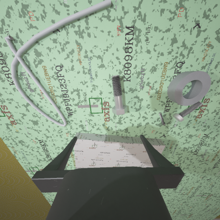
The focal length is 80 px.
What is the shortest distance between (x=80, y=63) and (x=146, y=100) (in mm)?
138

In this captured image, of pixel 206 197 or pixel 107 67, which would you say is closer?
pixel 107 67

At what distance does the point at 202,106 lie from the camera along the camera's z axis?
0.172 metres

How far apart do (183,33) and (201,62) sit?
0.059 metres

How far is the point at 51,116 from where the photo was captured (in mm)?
175

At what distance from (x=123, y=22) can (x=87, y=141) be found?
0.692ft

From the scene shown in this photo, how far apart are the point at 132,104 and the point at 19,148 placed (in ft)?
0.996

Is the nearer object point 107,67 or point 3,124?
point 107,67

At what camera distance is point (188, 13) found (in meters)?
0.114

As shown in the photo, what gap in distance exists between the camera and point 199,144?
21.7 centimetres

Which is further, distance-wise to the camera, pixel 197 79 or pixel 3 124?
pixel 3 124

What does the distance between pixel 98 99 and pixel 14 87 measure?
15.4 centimetres

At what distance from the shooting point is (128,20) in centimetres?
11.5

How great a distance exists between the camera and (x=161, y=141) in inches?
7.78

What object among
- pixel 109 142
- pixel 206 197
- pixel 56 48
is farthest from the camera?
pixel 206 197

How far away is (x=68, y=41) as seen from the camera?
0.124 m

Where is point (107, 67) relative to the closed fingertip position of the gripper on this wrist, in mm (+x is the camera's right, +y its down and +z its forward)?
(-2, -108, 28)

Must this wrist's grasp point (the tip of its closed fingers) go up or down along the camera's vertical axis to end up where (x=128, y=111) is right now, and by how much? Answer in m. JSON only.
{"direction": "up", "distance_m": 0.033}

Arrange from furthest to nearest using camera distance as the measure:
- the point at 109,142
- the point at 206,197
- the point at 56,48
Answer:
the point at 206,197 → the point at 109,142 → the point at 56,48

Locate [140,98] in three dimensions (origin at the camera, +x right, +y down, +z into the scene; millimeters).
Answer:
(60, -23, 163)

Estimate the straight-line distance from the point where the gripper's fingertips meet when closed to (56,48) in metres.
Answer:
0.156

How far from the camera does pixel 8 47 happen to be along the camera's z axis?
4.95 inches

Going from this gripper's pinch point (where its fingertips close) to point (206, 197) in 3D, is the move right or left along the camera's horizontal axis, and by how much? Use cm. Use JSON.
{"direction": "right", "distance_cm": 40.7}

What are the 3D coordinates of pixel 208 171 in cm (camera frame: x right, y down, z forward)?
(32.1, 19.9, 26.8)

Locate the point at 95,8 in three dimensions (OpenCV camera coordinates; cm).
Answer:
(-1.9, -13.2, 10.6)

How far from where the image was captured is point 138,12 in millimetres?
113

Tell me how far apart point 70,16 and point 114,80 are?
100 mm
